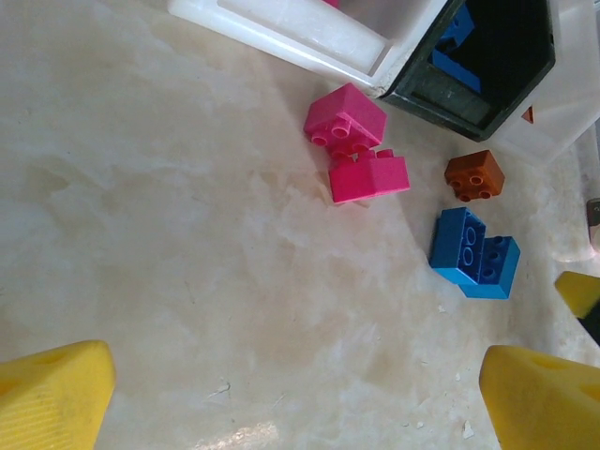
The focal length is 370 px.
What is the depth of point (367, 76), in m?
0.19
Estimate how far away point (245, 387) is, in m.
0.17
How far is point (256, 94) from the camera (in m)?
0.19
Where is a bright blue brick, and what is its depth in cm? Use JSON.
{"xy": [457, 252], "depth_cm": 25.3}
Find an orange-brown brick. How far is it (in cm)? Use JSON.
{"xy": [475, 177], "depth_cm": 28.1}
